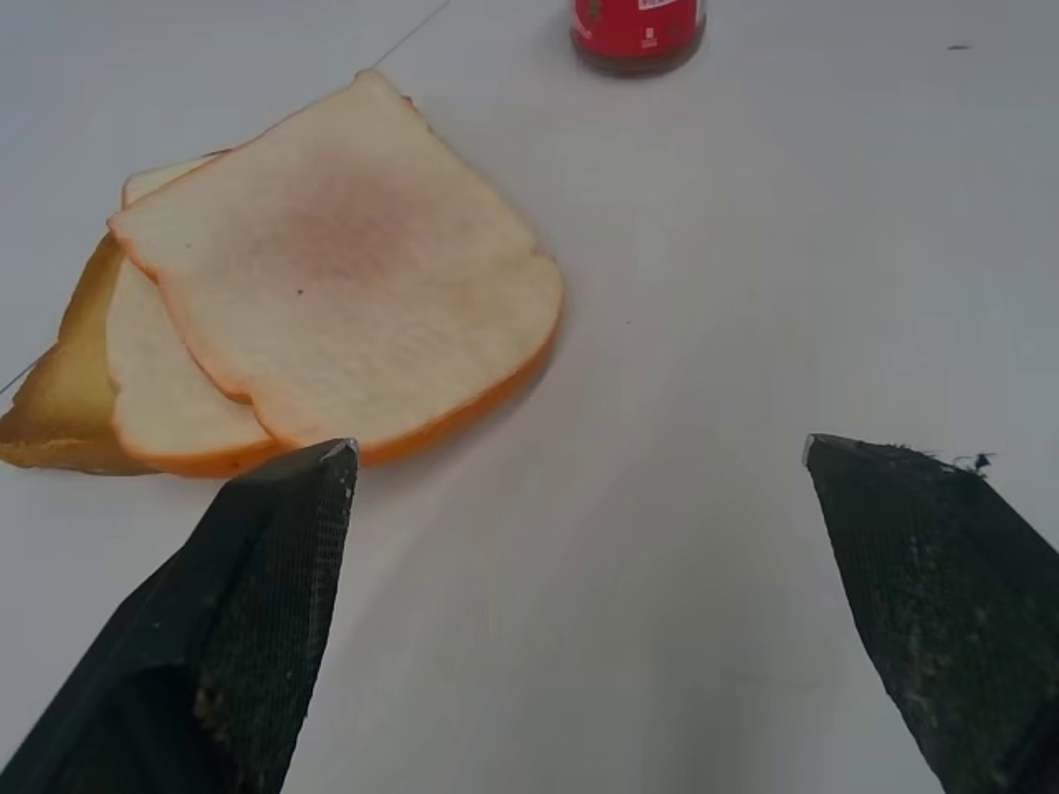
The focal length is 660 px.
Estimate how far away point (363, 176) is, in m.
0.216
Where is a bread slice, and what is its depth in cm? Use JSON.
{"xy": [351, 282], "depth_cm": 19.2}
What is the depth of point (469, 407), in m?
0.176
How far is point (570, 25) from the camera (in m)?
0.288
